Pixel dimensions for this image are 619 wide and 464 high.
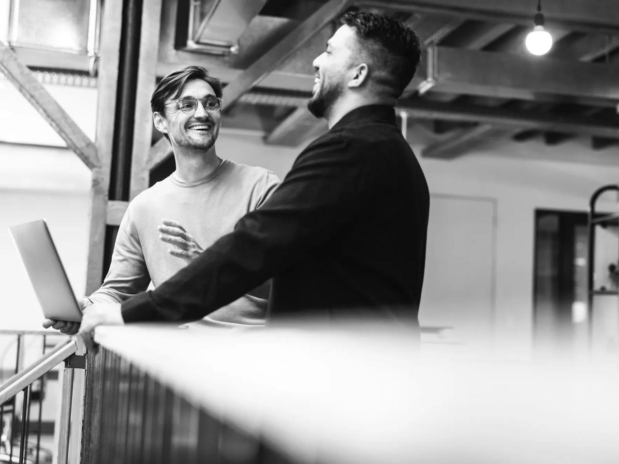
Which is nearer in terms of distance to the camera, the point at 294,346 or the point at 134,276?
the point at 294,346

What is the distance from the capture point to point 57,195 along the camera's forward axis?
26.4ft

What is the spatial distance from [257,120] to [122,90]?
12.9 feet

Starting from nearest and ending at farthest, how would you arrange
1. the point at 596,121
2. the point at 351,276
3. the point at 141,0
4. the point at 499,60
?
the point at 351,276 → the point at 141,0 → the point at 499,60 → the point at 596,121

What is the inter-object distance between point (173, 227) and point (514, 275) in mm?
7192

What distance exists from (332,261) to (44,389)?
6.39m

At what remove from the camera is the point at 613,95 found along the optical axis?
5033 mm

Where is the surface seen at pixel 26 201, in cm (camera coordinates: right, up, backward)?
(-291, 31, -799)

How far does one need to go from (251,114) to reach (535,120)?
2.76m

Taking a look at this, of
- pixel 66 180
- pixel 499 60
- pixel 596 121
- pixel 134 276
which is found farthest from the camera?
pixel 66 180

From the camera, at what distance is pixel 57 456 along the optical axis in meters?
2.77

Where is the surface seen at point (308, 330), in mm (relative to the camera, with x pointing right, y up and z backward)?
(-2, -171, -1337)

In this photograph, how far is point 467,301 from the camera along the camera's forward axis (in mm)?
8238

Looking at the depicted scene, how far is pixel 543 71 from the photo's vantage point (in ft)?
16.1

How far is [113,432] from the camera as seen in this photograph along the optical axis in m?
1.52

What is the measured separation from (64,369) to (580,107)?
549cm

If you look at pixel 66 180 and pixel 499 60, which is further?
pixel 66 180

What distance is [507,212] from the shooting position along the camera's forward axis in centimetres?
850

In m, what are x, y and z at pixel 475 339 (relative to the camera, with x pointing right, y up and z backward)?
(1.70, -1.10, -7.86)

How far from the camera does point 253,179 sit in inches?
83.3

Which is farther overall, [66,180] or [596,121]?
[66,180]

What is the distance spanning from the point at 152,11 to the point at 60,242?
485 cm

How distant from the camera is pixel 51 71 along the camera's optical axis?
209 inches
